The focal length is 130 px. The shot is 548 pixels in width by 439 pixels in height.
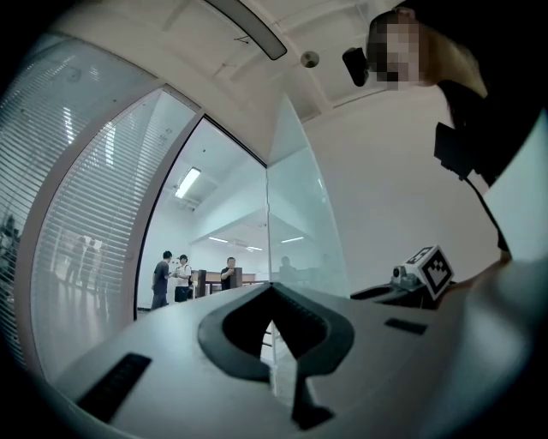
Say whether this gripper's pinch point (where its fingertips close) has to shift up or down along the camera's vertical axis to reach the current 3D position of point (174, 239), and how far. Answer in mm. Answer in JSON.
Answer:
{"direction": "down", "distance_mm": 588}

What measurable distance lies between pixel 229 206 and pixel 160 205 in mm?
2593

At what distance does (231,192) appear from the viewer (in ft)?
9.416

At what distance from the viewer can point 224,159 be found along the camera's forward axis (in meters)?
2.911

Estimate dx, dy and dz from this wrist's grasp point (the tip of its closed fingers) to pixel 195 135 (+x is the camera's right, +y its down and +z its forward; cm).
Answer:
(-165.6, -183.7, 213.6)

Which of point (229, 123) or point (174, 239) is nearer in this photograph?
point (229, 123)

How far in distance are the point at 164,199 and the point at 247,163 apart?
2959 mm

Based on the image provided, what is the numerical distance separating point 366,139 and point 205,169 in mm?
3429

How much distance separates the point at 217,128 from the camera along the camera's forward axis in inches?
39.48

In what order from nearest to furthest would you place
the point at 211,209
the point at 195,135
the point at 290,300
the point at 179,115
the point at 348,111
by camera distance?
the point at 290,300, the point at 179,115, the point at 348,111, the point at 195,135, the point at 211,209

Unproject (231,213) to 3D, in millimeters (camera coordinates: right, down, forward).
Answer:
(-854, -104, 2619)

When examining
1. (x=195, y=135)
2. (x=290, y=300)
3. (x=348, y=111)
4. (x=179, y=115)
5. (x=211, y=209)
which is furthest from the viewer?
(x=211, y=209)

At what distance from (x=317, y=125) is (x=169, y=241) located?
15.360ft

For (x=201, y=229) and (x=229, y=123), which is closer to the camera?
(x=229, y=123)

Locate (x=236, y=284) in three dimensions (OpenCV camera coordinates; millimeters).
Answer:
(-577, 1058, 1915)

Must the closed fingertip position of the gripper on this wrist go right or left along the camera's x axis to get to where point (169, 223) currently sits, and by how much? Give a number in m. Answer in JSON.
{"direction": "left", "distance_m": 3.215}

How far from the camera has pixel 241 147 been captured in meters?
1.228

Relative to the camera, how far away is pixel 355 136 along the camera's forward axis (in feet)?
4.252

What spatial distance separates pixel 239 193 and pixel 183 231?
101.63 inches

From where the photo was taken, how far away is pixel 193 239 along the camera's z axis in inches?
138.47

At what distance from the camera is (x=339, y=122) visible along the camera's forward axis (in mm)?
1564

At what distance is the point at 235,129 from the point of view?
113.9 centimetres

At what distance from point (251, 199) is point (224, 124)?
4.726ft

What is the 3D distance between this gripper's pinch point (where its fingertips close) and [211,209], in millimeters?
3590

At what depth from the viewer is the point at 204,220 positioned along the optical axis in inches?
132.91

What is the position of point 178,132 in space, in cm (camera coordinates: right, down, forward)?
(-61.7, -56.8, 64.0)
